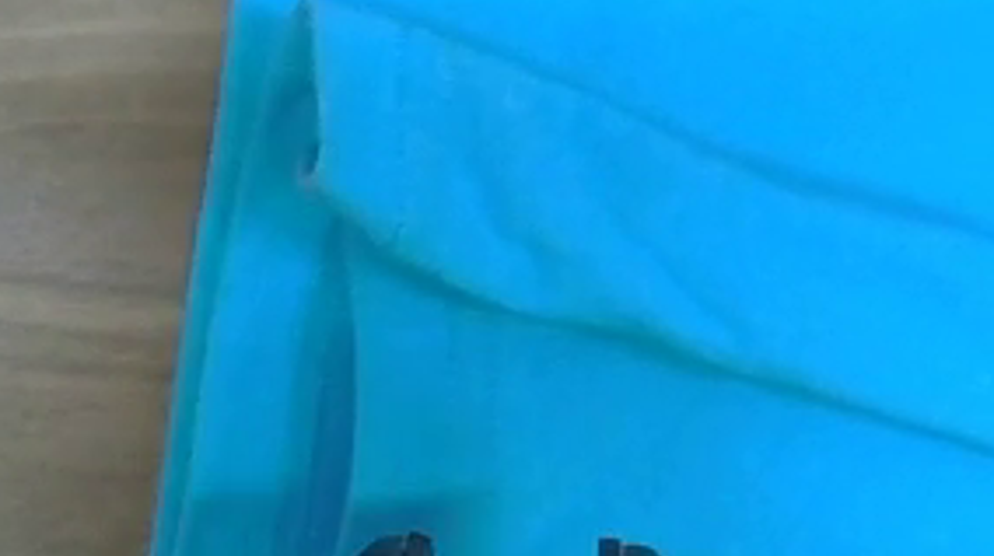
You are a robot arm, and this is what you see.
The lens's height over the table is 17.9 cm.
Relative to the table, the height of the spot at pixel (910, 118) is 0.0 cm.
